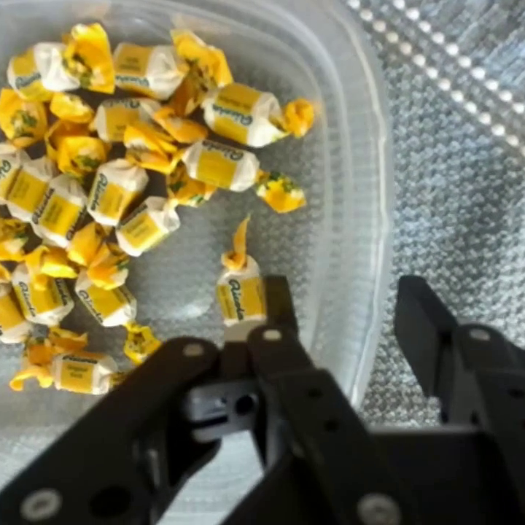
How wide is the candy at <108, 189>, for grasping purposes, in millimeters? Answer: 15 mm.
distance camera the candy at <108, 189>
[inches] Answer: 7.3 in.
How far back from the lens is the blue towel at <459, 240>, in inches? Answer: 7.1 in.
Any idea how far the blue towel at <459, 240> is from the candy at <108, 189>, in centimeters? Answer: 12.1 cm.
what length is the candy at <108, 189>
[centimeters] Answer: 2.3 cm.
